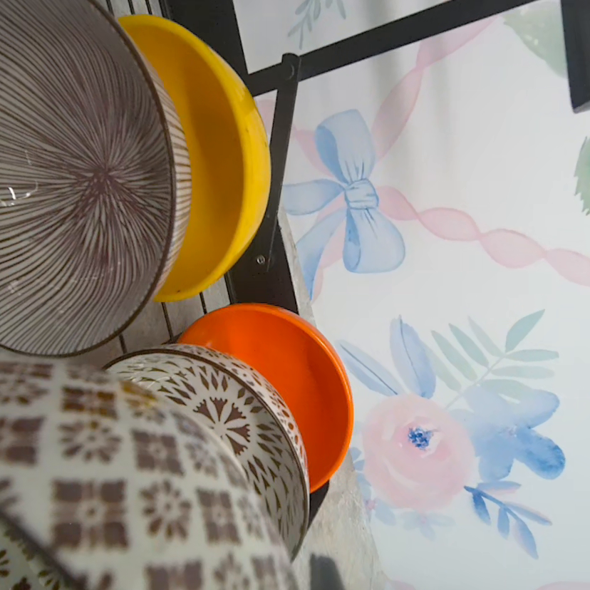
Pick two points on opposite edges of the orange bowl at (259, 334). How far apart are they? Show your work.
True size ≈ 10.0 cm
Opposite edges: (224, 307), (347, 448)
Size in the image = sqrt((347 - 224)^2 + (448 - 307)^2) = 187 px
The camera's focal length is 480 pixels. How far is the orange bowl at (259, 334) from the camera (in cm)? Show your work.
Distance = focal length * true size / size in the image = 480 * 10.0 / 187 = 25.7 cm
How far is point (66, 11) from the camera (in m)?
0.144
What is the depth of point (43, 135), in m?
0.189
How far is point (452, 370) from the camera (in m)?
0.477
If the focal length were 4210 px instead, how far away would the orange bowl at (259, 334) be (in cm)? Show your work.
Distance = focal length * true size / size in the image = 4210 * 10.0 / 187 = 225.1 cm
